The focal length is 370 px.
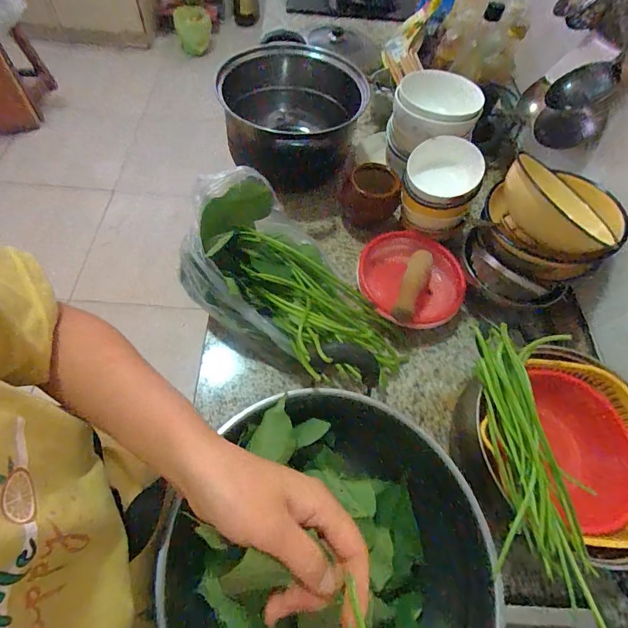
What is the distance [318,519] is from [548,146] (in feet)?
2.253

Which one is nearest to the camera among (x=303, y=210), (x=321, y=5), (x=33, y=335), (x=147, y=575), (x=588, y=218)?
(x=33, y=335)

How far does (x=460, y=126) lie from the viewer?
64.0 centimetres

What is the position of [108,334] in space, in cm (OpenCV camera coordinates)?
(-17.9, 1.7, 31.0)

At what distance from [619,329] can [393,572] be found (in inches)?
17.77

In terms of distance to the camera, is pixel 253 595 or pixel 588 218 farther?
pixel 588 218

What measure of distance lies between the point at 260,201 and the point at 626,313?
55.4 cm

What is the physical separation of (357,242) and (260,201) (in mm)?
220

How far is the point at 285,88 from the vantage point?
79.5 cm

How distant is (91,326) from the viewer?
30.8cm

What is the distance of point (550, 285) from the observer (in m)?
0.580

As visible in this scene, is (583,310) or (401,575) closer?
(401,575)

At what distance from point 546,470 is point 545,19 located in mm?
758

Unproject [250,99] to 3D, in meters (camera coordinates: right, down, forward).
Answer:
(-0.147, -0.484, 0.795)

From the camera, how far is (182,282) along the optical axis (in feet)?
1.885

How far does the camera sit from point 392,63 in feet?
3.144

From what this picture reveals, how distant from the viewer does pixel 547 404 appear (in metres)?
0.547

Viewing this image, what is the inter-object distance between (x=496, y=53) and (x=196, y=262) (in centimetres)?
73.9

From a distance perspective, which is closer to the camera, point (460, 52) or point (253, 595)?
point (253, 595)

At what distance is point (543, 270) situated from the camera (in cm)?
57.3

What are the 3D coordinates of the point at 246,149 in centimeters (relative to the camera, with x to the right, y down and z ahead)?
(-13.4, -32.3, 69.1)

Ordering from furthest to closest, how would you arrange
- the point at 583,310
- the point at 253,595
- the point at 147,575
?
the point at 583,310
the point at 253,595
the point at 147,575

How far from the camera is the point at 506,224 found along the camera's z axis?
567 mm
